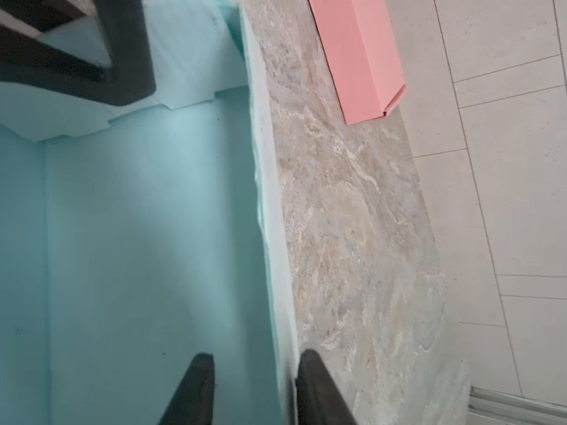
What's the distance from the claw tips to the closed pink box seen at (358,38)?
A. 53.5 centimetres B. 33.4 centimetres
B
